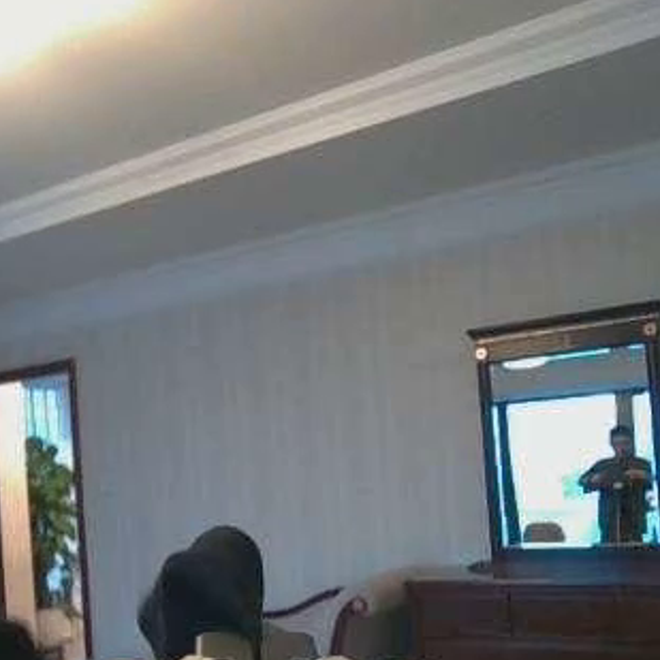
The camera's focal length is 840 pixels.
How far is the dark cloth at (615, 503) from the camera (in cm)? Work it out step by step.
Physical size ≈ 32.8 cm
Edge pixels: (615, 458), (615, 541)
Size in the image = 541 - 458 = 83 px
Distance from the camera = focal length × physical size / size in the image = 840 × 32.8 / 83 = 332.0 cm
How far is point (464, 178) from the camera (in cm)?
341.2
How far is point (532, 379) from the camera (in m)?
3.431
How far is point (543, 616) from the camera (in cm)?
299.8
